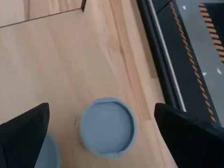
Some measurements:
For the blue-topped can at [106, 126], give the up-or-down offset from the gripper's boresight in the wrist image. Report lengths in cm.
5.5 centimetres down
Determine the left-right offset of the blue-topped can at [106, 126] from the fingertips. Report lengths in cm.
0.9 centimetres right
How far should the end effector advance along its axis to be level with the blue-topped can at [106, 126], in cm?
approx. 5.4 centimetres
